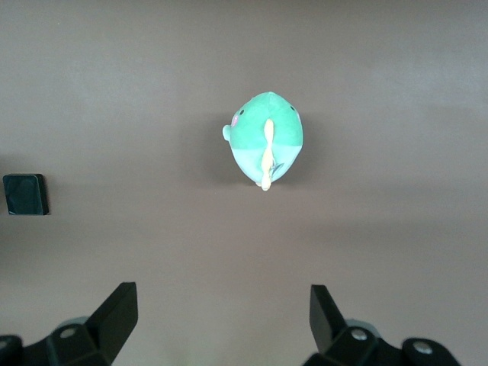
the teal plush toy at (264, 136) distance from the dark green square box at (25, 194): 514 mm
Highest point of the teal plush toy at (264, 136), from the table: 184 mm
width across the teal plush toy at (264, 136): 109 mm
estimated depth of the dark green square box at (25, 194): 585 mm
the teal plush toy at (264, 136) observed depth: 383 mm
